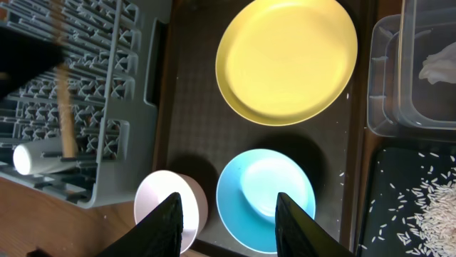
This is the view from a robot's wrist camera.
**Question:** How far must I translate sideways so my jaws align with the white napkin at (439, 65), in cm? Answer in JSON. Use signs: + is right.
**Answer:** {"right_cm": 19.6}

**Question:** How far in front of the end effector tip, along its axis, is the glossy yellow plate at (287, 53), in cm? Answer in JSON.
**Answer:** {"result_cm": 25.8}

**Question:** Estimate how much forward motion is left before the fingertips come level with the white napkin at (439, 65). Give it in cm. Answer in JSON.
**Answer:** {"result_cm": 14.7}

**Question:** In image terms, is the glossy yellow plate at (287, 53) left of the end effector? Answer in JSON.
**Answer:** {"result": false}

